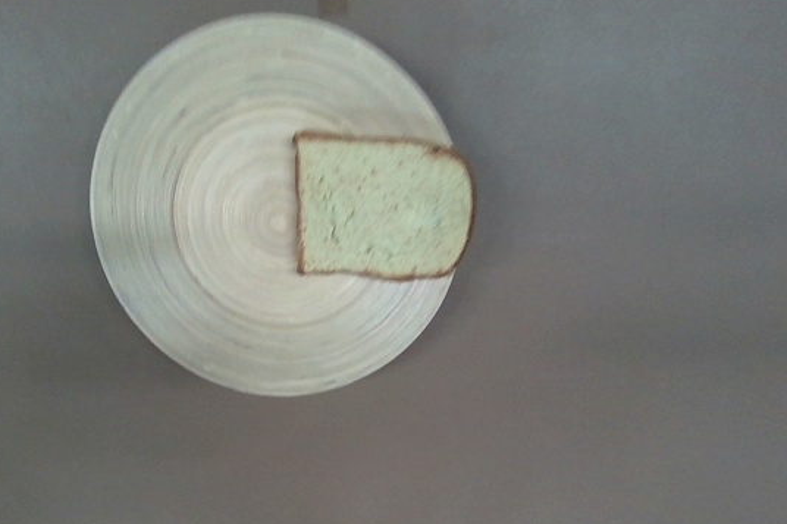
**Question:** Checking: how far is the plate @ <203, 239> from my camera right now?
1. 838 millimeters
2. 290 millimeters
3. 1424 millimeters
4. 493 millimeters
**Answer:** 4

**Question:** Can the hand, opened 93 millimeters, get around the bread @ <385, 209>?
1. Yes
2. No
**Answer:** 2

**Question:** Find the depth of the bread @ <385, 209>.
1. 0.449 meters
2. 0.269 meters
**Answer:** 1

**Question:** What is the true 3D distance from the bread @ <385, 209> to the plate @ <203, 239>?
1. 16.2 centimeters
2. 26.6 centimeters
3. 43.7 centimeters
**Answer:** 1

